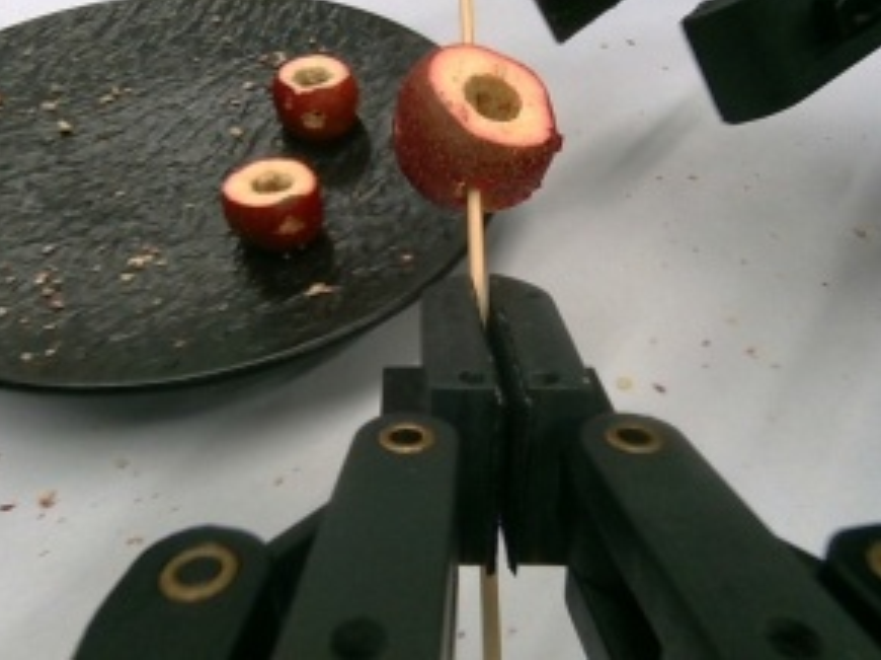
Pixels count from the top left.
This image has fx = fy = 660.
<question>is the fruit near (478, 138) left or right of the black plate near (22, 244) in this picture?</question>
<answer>right</answer>
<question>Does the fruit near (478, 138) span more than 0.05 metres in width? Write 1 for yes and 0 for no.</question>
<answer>0</answer>
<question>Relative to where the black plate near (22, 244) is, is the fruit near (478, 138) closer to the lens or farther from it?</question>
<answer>closer</answer>
